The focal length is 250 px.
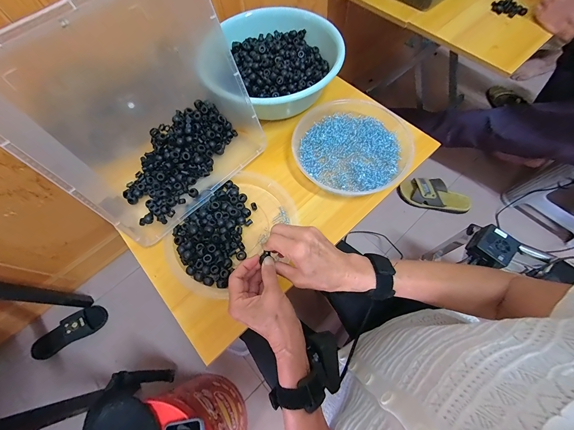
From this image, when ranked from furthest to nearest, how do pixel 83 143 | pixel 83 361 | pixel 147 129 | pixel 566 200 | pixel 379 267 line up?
1. pixel 566 200
2. pixel 83 361
3. pixel 147 129
4. pixel 83 143
5. pixel 379 267

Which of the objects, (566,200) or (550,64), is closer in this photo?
(566,200)

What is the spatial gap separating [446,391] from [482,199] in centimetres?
104.5

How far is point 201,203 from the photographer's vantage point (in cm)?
47.8

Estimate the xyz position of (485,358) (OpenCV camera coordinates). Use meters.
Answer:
(0.157, 0.114, 0.201)

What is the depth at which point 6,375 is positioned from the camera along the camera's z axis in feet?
2.810

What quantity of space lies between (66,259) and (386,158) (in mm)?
991

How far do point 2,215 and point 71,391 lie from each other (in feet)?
1.930

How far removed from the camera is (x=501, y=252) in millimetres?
563

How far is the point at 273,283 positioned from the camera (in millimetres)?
315

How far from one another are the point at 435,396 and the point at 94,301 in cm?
109.5

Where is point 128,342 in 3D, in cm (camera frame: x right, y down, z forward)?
(-53.7, 43.4, 86.1)

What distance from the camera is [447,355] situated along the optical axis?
0.229 m

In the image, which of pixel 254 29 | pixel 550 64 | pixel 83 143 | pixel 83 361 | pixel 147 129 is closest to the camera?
pixel 83 143

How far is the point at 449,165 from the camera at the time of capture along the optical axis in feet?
3.419

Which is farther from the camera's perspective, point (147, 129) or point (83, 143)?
point (147, 129)

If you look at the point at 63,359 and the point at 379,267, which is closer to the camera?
the point at 379,267

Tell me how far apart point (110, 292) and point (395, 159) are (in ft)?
3.486

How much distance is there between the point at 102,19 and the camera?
1.255 ft

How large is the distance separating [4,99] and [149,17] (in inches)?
9.38

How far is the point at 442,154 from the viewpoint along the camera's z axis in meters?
1.022

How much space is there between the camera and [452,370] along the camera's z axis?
0.211m

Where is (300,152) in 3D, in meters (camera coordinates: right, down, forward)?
(0.027, -0.127, 0.518)
